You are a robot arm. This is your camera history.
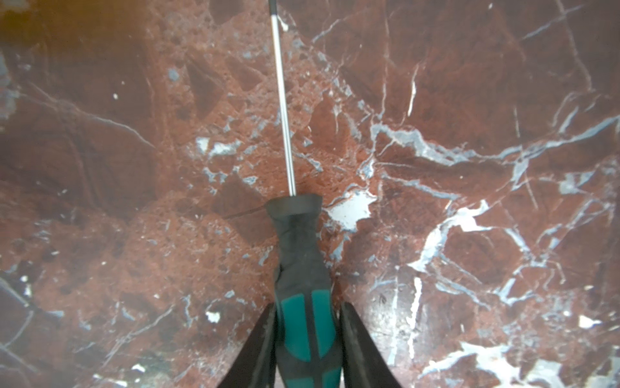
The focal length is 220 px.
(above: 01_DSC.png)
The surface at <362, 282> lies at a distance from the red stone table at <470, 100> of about 89 millimeters.
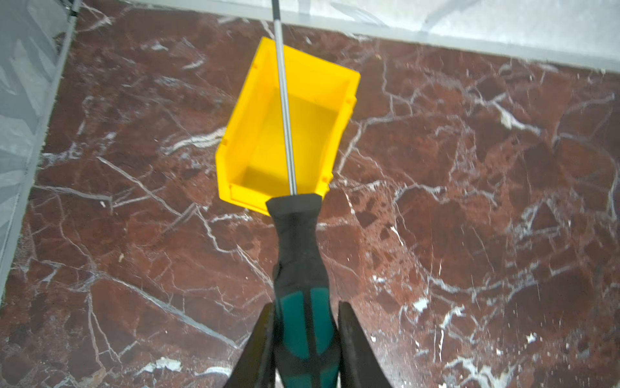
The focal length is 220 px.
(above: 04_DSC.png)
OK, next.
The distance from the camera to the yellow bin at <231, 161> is 253 millimeters.
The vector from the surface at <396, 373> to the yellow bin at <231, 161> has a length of 328 millimeters.
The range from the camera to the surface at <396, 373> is 284 millimeters.
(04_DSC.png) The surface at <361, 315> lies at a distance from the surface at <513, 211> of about 264 millimeters.
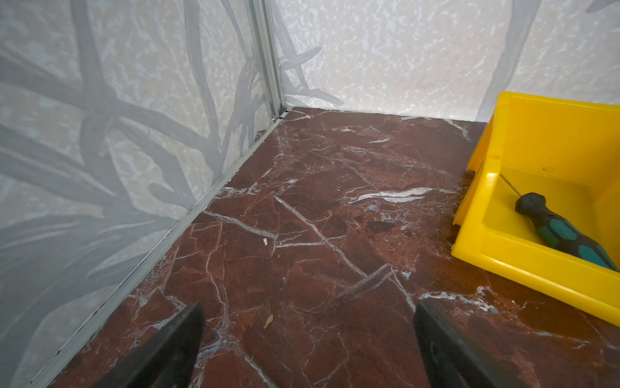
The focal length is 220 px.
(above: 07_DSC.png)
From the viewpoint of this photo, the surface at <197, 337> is 91 millimeters away.
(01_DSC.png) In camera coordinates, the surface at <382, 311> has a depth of 100 millimeters.
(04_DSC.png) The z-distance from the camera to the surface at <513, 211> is 317 millimeters.
